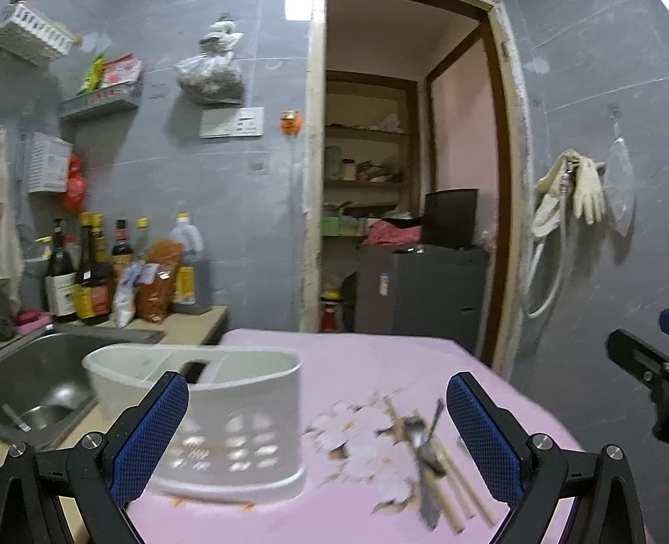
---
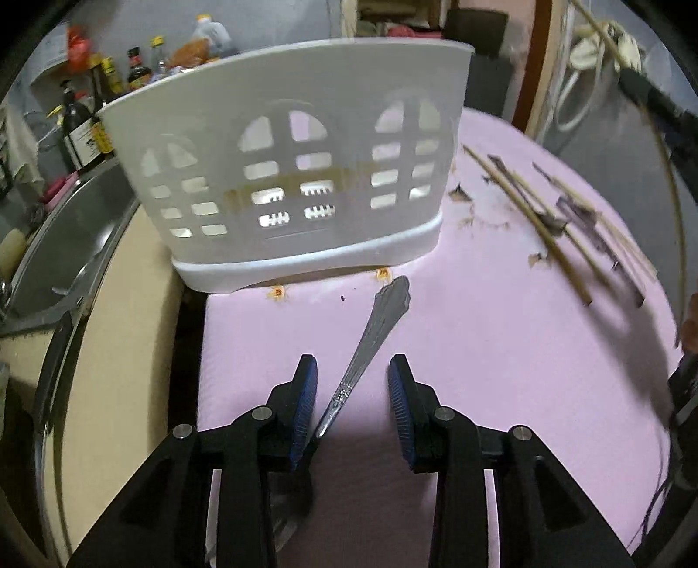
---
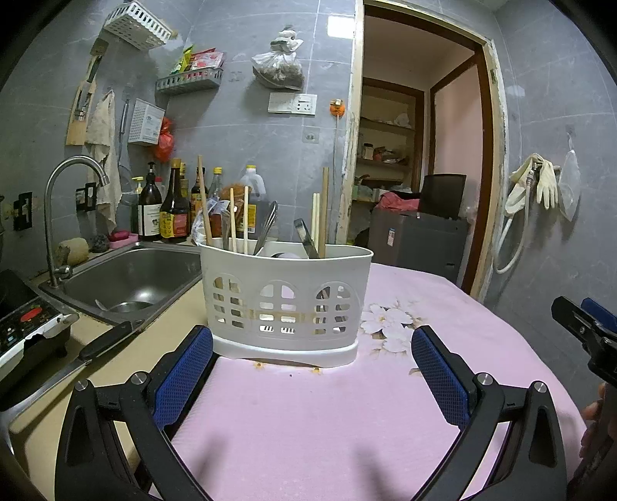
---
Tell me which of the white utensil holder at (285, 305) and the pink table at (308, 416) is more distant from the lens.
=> white utensil holder
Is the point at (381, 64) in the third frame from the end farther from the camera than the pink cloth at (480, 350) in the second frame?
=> yes
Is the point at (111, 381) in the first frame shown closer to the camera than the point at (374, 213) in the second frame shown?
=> no
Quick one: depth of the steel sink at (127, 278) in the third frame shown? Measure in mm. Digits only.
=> 540
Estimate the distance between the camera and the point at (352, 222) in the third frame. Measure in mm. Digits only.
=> 2139
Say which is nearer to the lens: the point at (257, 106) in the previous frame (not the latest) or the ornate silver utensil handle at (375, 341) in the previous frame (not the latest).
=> point at (257, 106) in the previous frame (not the latest)
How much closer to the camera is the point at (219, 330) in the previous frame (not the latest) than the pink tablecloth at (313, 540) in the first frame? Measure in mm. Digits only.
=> 41
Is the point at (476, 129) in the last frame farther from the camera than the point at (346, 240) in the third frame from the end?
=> no
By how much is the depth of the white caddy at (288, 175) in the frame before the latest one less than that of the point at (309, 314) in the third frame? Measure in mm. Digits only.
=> 119
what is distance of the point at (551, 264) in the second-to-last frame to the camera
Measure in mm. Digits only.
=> 149
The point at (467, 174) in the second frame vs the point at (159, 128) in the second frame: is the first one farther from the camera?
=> yes
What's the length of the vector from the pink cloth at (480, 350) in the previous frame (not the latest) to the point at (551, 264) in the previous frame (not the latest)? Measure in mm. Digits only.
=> 97
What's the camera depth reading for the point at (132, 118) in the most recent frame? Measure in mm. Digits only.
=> 526
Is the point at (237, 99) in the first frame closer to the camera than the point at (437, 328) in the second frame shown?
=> no
